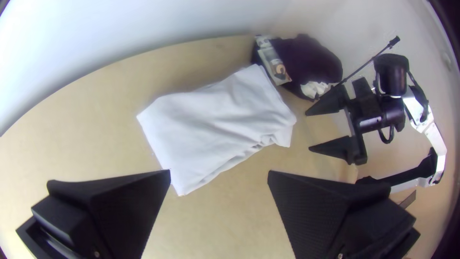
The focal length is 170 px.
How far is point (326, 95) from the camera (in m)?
0.26
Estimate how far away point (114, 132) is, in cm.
25.5
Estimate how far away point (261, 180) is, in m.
0.33
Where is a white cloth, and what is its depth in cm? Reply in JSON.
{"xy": [210, 125], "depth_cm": 28.4}
